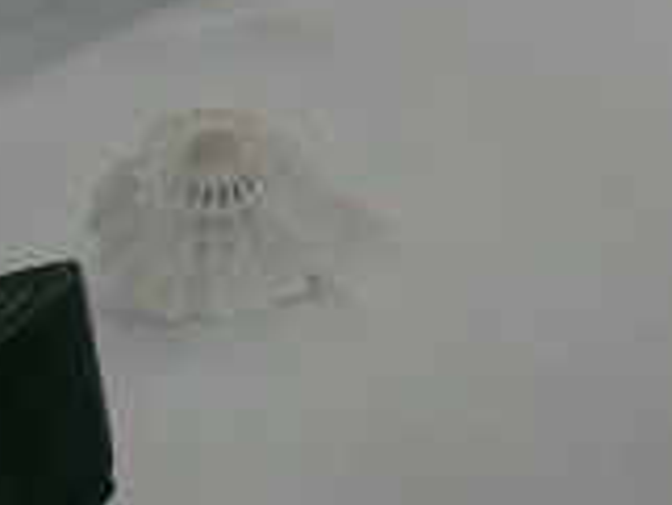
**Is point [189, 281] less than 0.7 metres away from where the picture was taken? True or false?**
true

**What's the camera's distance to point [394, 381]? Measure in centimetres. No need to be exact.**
24 centimetres

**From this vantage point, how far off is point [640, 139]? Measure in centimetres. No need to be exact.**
31 centimetres

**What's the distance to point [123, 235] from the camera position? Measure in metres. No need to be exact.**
0.28 metres

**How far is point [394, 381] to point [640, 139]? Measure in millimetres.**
135 millimetres

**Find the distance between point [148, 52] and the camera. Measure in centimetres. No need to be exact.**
39 centimetres

